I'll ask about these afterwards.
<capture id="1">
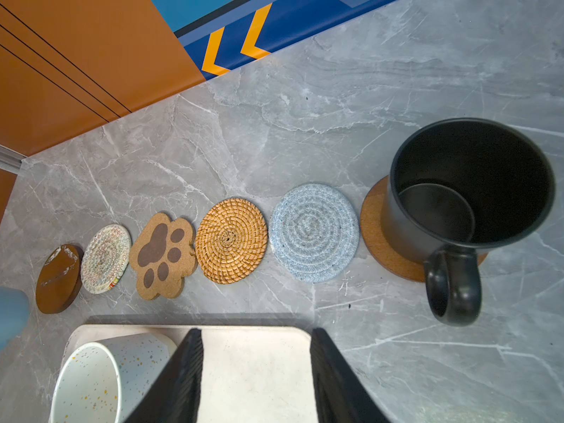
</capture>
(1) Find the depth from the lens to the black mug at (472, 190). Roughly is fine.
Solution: Around 221 mm
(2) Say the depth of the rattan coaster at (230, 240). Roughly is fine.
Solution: Around 309 mm
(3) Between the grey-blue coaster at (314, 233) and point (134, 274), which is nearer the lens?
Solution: The grey-blue coaster at (314, 233)
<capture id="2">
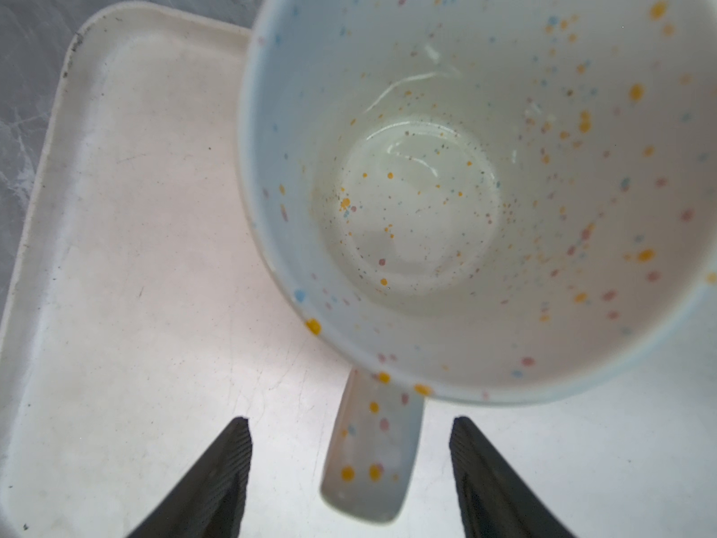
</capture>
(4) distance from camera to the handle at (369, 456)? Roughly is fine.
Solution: Around 63 mm
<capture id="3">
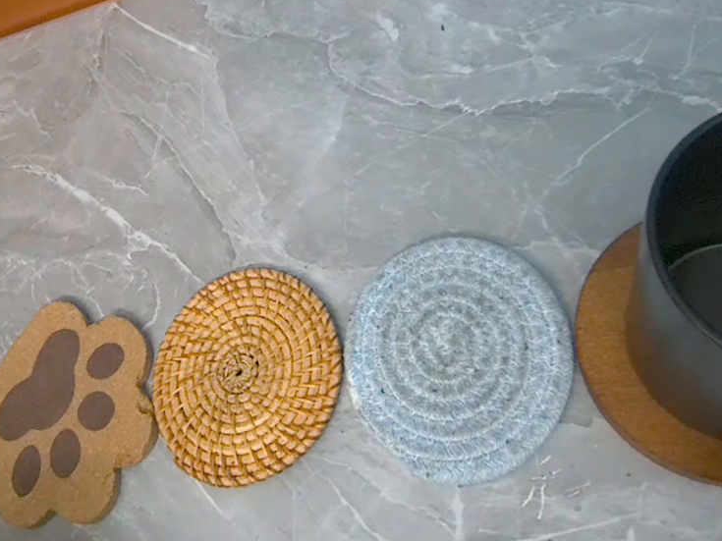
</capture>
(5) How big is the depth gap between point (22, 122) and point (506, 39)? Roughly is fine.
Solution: Around 94 mm
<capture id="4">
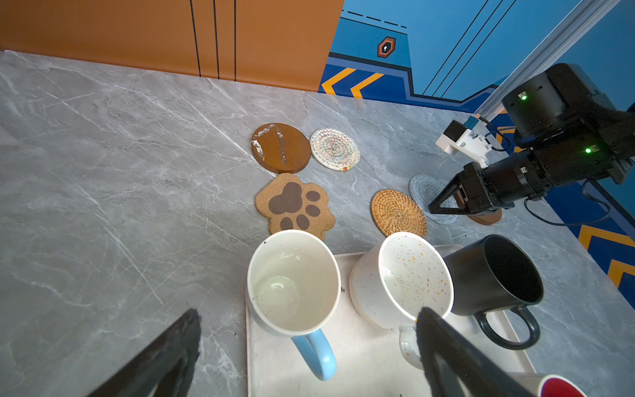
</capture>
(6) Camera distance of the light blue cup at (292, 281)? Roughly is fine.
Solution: Around 289 mm
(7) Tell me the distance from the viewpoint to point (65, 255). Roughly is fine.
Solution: Around 247 mm
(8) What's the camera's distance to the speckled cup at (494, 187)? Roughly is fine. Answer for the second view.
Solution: Around 139 mm
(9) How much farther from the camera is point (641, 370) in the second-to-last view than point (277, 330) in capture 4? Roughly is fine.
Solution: 103 mm
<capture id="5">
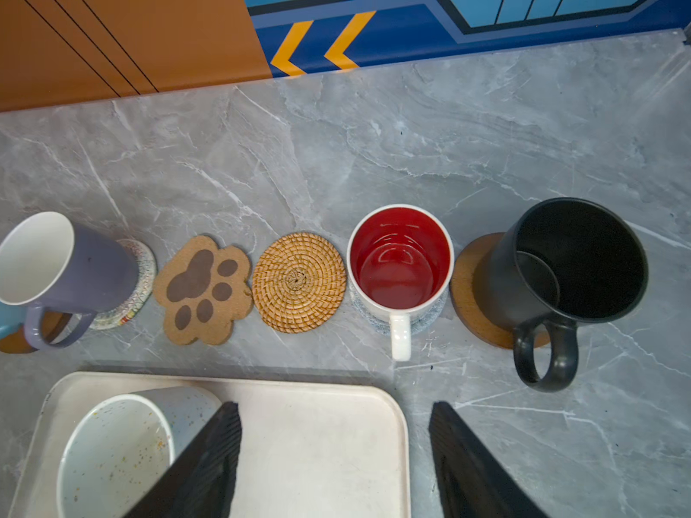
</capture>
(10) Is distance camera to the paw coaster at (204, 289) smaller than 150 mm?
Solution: No
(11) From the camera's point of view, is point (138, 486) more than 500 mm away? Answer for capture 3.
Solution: No
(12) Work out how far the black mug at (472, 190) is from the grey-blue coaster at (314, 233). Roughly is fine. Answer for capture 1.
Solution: Around 145 mm
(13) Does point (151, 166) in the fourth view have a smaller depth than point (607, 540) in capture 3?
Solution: No
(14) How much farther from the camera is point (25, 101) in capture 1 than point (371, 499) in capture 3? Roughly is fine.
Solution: 140 mm
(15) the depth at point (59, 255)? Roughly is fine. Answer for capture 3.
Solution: Around 411 mm
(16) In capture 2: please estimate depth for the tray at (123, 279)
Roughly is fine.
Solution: Around 152 mm
